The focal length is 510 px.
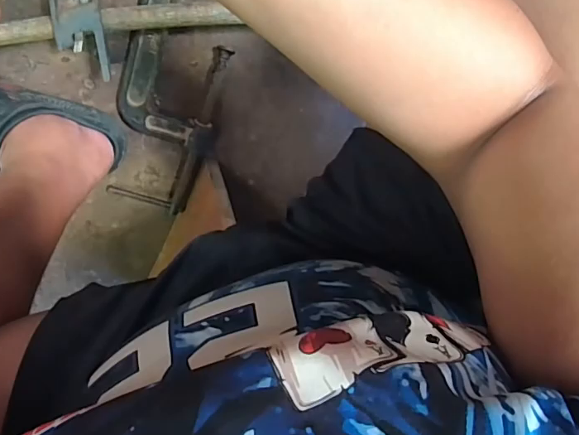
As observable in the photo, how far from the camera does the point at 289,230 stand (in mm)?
431

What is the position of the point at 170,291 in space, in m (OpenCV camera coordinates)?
(-0.096, 0.060, 0.405)

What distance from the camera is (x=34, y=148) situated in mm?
481

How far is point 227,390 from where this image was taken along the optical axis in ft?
0.615

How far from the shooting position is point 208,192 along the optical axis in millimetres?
624

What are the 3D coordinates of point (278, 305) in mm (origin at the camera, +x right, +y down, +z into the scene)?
(-5, 48, 283)

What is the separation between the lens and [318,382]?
0.185 metres

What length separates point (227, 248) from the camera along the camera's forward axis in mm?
429

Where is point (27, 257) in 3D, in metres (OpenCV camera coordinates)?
(-0.240, 0.038, 0.426)

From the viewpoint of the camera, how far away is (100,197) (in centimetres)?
66.5

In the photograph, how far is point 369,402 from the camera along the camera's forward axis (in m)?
0.172

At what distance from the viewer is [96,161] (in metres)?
0.543
